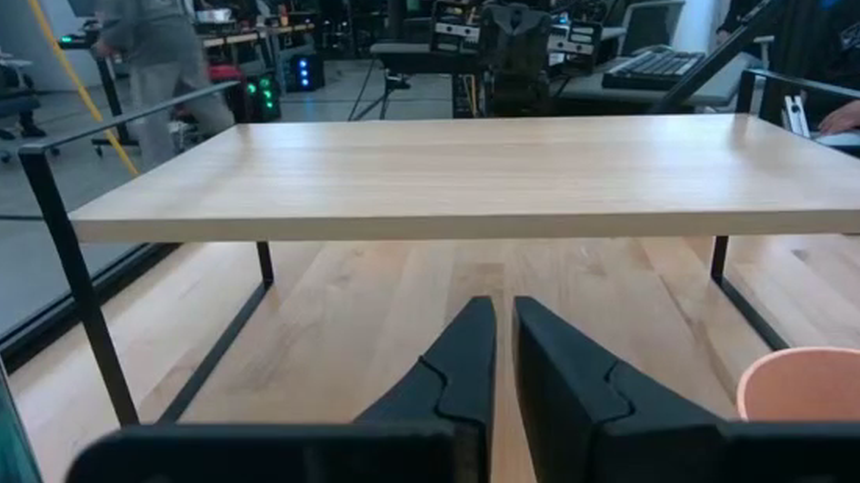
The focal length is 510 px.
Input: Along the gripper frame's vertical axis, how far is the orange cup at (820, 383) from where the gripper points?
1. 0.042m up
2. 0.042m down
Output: 2.
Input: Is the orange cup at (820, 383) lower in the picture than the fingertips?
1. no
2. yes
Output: 2.
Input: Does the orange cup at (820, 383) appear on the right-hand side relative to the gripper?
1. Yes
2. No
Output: 1.
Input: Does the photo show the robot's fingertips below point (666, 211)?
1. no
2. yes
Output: 2.
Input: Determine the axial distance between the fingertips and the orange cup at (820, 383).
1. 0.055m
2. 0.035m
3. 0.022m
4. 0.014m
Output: 2.
